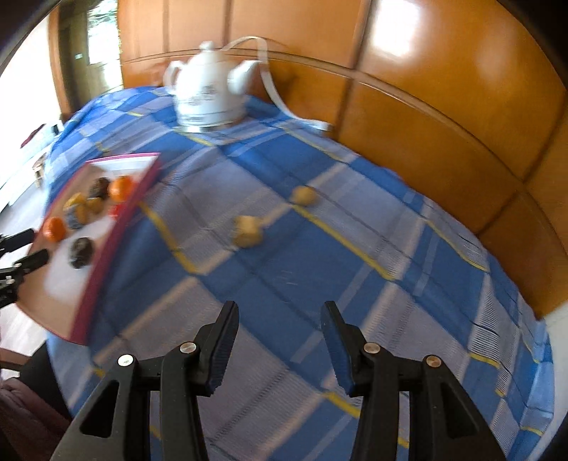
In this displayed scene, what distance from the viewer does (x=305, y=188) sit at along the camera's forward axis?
0.286 metres

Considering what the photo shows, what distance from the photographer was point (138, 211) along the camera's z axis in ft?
0.829

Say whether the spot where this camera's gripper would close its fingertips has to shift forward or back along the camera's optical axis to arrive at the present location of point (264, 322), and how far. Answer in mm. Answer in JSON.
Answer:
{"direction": "forward", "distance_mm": 74}

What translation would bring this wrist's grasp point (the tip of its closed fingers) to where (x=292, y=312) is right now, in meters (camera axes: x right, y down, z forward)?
(0.012, 0.029, 0.083)

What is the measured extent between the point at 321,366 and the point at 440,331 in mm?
170

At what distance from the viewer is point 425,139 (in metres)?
0.301

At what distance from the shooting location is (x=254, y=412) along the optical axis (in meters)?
0.152

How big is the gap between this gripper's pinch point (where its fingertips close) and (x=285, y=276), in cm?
10.6

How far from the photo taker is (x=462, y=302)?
234mm

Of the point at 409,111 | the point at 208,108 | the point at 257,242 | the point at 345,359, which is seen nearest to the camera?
the point at 345,359

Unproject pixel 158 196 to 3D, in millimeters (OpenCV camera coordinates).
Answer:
(-171, -72, 268)

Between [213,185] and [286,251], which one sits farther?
[213,185]

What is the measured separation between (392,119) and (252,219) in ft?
1.100

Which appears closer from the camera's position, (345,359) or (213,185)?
(345,359)

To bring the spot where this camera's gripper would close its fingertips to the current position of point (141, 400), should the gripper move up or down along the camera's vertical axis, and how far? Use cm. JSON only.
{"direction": "down", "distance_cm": 1.7}

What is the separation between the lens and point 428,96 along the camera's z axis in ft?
0.788

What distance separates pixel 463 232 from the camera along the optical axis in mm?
314

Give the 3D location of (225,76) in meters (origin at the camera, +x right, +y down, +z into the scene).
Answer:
(-0.100, -0.324, 0.307)

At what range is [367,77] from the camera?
11.54 inches

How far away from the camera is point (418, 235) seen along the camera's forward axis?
29.1 centimetres

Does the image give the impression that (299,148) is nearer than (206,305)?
No

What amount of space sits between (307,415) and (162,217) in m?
0.266

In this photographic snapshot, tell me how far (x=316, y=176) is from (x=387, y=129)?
0.624 feet

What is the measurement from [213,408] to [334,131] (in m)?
0.516

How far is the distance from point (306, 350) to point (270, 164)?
27.5cm

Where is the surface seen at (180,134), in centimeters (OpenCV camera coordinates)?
(-20.6, -23.7, 37.6)

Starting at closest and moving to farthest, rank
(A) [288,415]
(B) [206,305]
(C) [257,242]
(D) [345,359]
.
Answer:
(D) [345,359] → (A) [288,415] → (B) [206,305] → (C) [257,242]
